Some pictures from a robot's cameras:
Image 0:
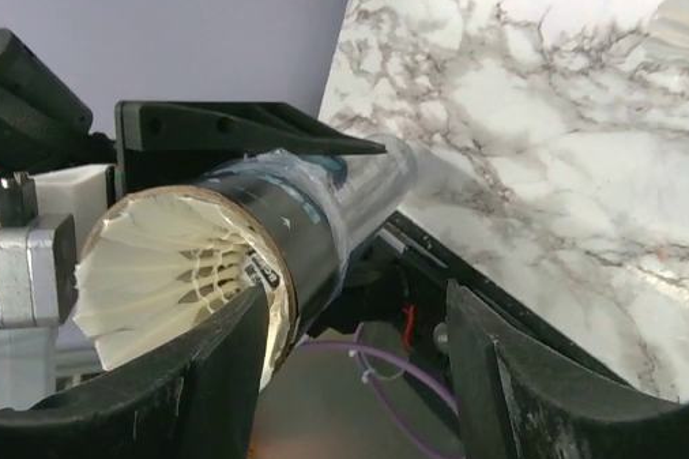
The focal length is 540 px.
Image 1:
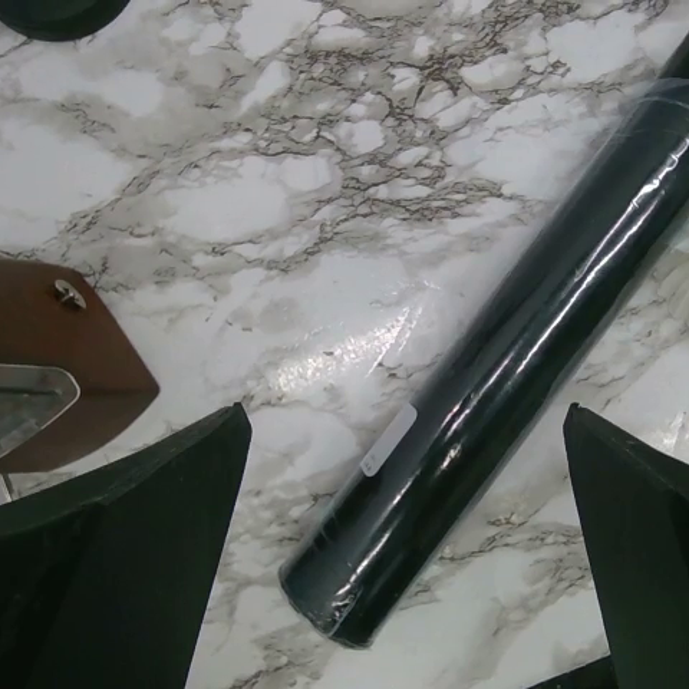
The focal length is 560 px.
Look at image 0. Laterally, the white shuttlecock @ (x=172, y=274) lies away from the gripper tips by 5.6 cm left.
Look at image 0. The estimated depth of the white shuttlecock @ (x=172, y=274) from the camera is 16.1 cm.
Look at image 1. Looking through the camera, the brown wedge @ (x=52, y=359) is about 28.2 cm away.
